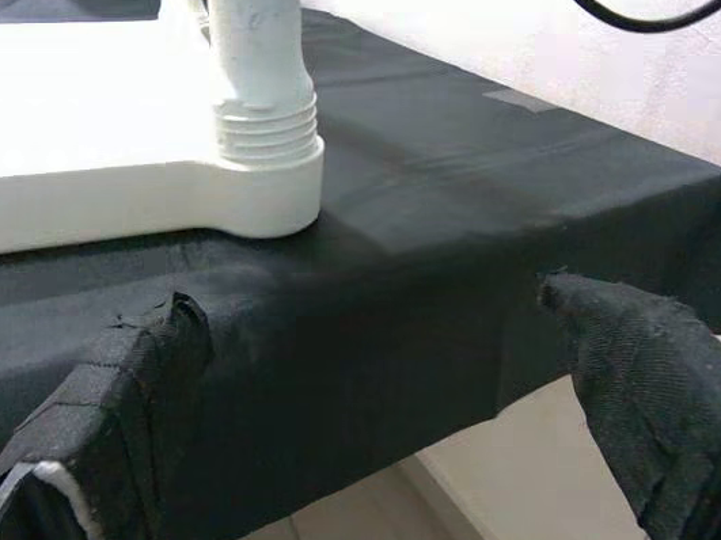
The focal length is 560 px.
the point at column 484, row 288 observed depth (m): 0.28
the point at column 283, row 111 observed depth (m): 0.24
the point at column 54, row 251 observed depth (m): 0.25
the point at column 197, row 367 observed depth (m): 0.10
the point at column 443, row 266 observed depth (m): 0.26
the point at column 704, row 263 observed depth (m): 0.38
